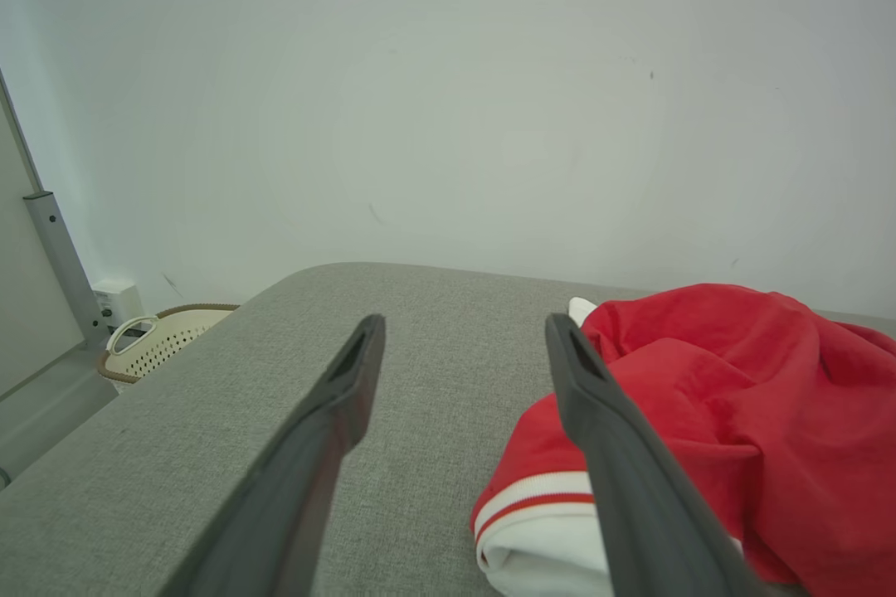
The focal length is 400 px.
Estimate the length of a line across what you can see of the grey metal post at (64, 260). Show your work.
True size ≈ 29.4 cm
Opposite edges: (36, 193), (99, 342)
Size in the image = √((99 − 36)² + (342 − 193)²) = 162 px
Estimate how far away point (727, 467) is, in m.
0.170
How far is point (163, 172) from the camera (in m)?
0.680
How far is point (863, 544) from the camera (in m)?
0.157
